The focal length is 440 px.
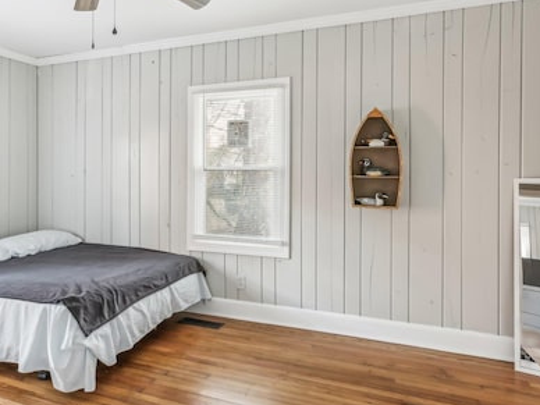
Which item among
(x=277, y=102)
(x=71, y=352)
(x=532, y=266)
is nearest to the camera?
(x=71, y=352)

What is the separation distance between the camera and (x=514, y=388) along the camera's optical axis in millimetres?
2890

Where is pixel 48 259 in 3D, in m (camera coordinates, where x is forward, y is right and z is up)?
(3.64, -1.89, -0.48)

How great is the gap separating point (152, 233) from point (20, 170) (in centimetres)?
163

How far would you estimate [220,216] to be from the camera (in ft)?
13.2

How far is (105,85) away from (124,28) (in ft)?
2.79

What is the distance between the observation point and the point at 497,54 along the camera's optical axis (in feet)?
10.4

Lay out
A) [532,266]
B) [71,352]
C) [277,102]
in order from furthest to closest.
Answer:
[277,102], [532,266], [71,352]

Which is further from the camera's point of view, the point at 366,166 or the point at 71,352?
the point at 366,166

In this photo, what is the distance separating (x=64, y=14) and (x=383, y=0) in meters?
2.43

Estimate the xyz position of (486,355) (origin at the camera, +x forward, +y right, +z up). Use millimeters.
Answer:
(3342, 1511, -1069)

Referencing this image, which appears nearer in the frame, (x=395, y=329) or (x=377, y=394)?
(x=377, y=394)

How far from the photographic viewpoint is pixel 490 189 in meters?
3.27

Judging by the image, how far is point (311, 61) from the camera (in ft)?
11.8

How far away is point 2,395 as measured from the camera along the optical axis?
8.34ft

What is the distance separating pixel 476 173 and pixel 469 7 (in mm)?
1184

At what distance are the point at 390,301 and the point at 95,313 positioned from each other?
2166 millimetres

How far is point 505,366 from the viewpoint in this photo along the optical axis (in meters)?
3.20

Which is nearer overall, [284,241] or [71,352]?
[71,352]

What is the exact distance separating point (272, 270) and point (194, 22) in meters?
2.20

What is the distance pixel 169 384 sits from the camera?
2.76 metres

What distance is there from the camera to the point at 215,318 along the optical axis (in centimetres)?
402

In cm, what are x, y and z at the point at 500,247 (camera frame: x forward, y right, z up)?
(328, 160, -30)
